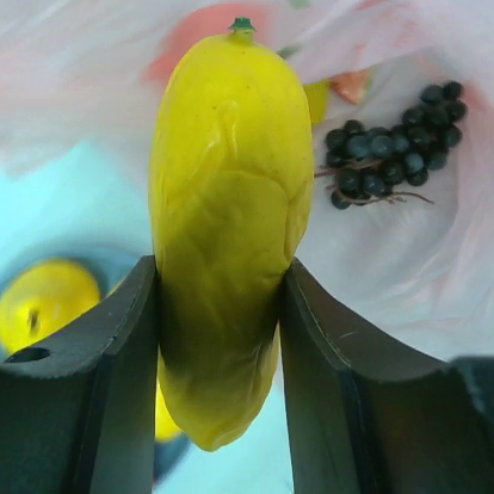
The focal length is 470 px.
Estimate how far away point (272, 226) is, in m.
0.12
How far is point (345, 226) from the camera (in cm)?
39.3
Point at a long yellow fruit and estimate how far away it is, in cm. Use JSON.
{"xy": [228, 184], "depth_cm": 10.8}
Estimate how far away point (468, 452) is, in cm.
3.8
